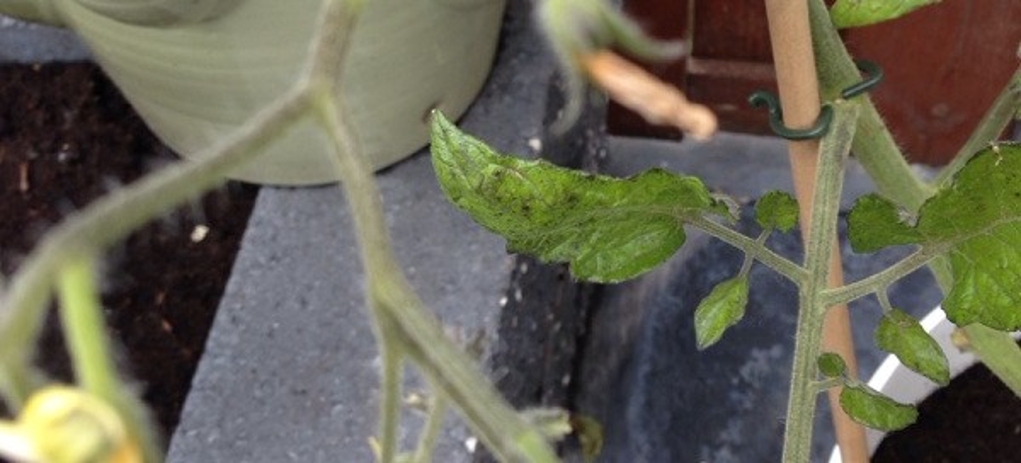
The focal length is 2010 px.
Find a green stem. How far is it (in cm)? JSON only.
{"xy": [85, 329], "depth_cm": 31.6}
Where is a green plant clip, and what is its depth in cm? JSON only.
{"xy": [826, 108], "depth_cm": 47.3}
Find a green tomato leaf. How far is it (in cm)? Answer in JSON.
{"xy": [569, 208], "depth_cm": 44.8}
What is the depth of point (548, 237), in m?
0.467
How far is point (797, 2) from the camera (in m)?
0.446
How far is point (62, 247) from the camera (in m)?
0.317
